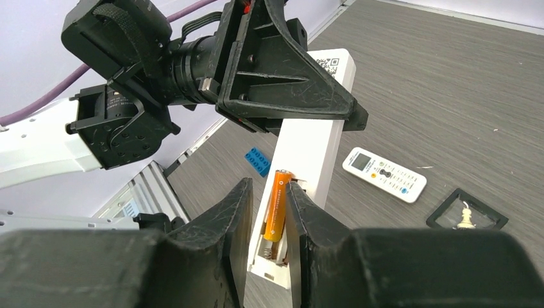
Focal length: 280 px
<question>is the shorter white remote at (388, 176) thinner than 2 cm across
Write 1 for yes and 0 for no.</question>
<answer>0</answer>
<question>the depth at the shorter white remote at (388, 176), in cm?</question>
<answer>44.7</answer>
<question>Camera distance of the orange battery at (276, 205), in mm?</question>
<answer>162</answer>
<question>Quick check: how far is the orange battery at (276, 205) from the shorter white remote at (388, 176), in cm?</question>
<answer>33.9</answer>
